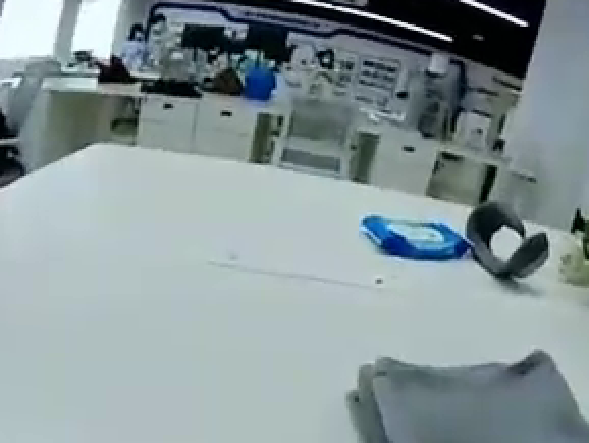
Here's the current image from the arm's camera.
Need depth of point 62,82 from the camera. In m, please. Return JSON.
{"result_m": 2.878}
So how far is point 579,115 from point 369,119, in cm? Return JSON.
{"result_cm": 161.3}
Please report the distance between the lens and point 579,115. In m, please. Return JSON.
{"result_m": 2.689}
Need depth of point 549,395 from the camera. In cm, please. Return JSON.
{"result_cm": 29.9}
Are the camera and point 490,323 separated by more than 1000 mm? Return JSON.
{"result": false}
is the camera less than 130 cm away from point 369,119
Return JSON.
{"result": false}
